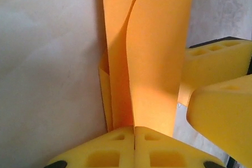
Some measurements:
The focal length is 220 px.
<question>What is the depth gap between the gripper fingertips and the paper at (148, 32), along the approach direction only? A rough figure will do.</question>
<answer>2 centimetres along the approach axis.</answer>
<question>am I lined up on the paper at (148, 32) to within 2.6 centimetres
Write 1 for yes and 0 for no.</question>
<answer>0</answer>
